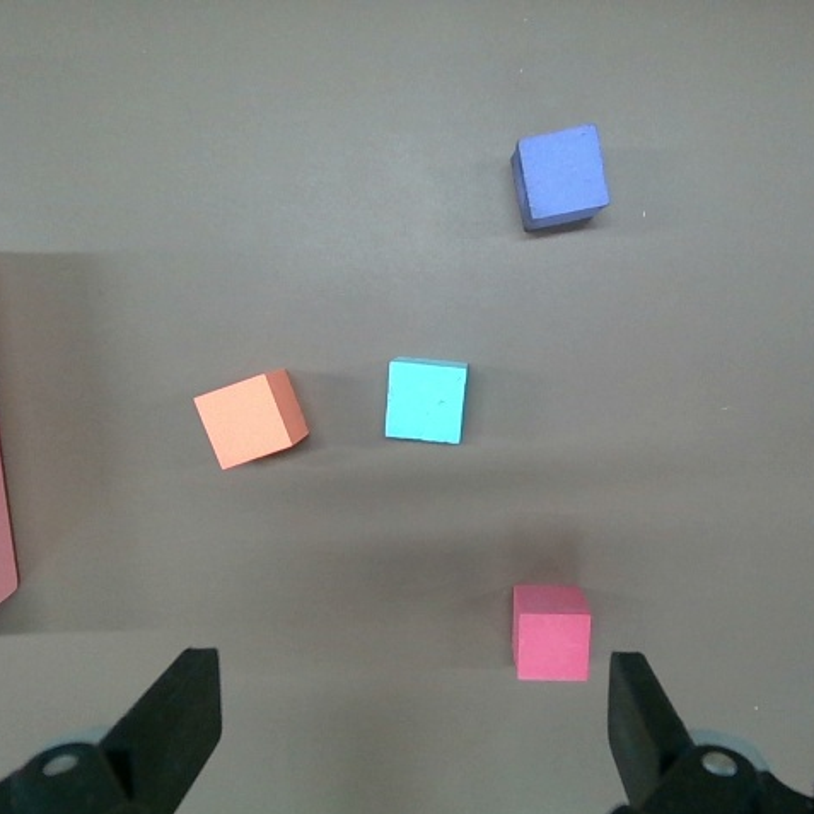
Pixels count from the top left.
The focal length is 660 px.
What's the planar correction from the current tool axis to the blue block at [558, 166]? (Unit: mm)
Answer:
right: 82 mm, up: 216 mm
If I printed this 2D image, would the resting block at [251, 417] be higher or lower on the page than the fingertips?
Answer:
higher
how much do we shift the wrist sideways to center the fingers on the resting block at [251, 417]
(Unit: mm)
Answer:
left: 150 mm
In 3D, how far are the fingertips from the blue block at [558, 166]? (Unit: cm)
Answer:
around 40.7 cm
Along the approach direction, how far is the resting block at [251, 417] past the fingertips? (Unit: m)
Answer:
around 0.347 m
